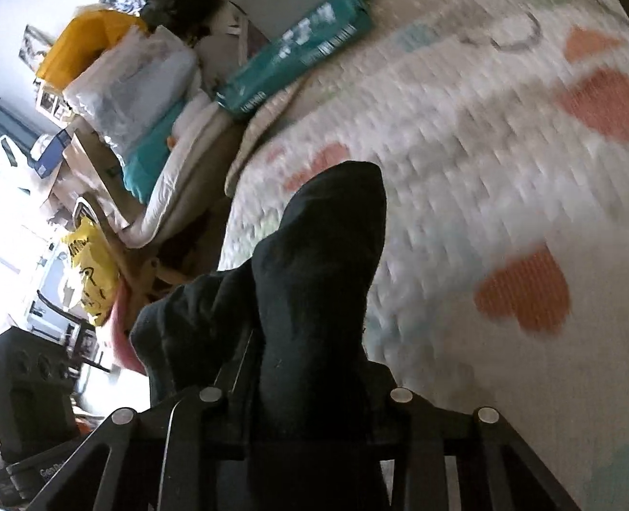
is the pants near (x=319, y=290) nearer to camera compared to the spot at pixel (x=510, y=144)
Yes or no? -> yes
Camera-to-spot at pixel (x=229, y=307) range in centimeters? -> Around 13.6 cm.
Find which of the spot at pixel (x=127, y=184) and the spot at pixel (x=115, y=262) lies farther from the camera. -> the spot at pixel (x=115, y=262)
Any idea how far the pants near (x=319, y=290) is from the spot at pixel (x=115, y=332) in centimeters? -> They're about 85.2 cm apart.
